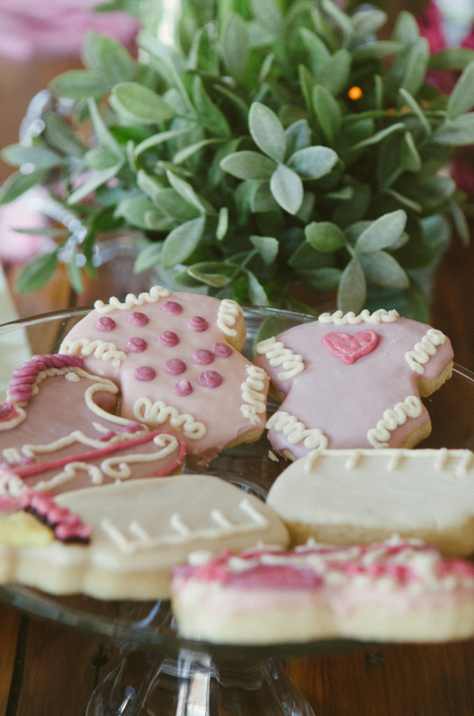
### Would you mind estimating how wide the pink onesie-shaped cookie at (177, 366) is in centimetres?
8.3 cm

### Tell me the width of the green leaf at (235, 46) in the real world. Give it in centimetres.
1.4 cm

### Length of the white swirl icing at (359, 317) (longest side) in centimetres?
3.5 cm

